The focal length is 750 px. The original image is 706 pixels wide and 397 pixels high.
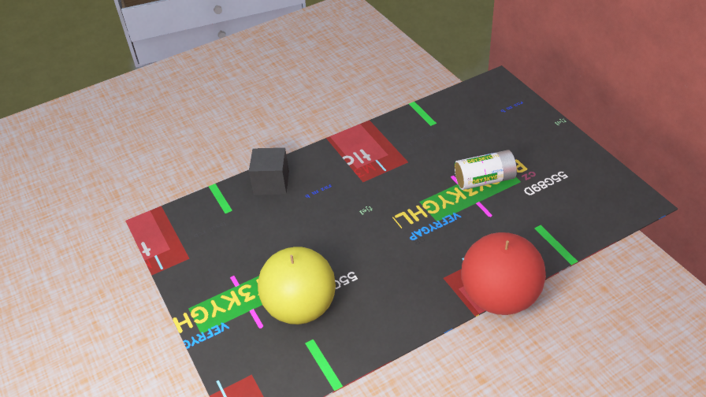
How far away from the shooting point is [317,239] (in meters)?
0.799

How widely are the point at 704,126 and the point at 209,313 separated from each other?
72.9 cm

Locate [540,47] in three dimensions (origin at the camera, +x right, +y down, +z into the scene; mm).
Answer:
(322, -259, 1283)

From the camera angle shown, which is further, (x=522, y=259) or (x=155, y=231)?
(x=155, y=231)

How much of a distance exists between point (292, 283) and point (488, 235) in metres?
0.189

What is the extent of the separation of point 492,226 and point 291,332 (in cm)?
24.3

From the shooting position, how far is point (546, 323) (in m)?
0.713

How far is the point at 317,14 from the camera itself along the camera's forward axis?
110.7cm

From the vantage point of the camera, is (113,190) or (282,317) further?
(113,190)

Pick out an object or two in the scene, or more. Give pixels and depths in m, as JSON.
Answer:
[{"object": "battery", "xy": [485, 169], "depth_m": 0.817}, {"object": "cube", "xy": [269, 171], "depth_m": 0.823}]

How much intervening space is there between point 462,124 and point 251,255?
12.19 inches

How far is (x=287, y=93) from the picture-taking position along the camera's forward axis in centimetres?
98.0

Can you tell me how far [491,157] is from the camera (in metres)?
0.823

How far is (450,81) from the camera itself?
97.8cm

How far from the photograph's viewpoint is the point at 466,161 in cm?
82.3

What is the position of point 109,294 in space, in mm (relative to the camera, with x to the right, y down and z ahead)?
(-250, 99, 766)

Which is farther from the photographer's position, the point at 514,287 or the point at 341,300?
the point at 341,300

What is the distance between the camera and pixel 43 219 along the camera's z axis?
2.775ft
